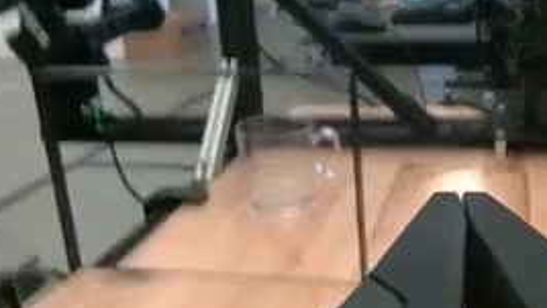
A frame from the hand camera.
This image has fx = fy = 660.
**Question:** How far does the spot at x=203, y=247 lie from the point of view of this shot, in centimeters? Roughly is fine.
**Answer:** Approximately 59cm.

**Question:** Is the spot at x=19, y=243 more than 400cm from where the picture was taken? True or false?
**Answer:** False

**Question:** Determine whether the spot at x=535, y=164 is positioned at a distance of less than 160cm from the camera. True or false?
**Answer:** True

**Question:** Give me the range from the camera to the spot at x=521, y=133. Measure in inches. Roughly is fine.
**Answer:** Maybe 29in.

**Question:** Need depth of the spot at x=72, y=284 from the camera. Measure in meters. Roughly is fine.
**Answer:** It's about 0.47m away.

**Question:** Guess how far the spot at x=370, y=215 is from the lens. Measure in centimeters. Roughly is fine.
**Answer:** 62cm.

